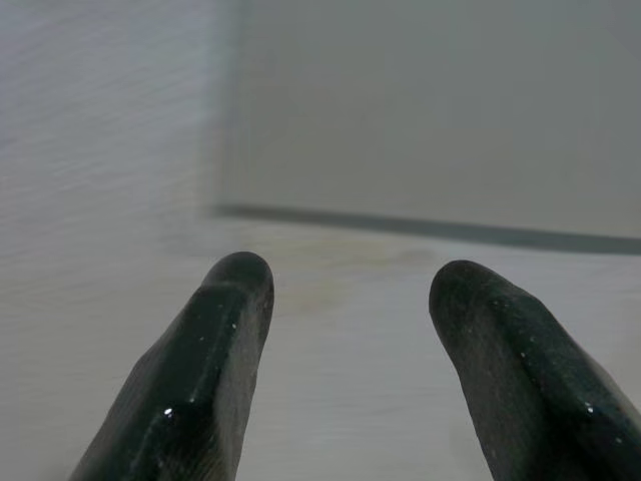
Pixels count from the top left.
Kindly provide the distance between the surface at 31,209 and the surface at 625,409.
16.1 centimetres

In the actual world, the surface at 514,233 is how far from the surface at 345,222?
7.7 centimetres

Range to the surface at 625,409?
5.4 centimetres

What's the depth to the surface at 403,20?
12.4 centimetres

